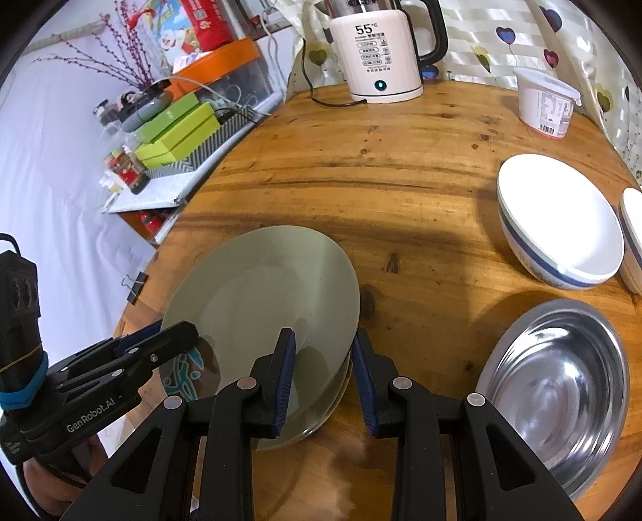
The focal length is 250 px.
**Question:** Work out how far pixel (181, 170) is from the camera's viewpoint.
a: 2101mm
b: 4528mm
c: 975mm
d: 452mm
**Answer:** d

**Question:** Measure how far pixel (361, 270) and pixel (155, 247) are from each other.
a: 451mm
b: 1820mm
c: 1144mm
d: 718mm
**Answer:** c

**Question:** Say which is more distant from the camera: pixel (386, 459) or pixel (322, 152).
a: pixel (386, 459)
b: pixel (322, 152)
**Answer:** b

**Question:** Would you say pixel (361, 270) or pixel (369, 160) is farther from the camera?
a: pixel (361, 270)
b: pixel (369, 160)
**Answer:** b

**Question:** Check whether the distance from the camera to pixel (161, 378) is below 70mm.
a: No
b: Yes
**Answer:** a

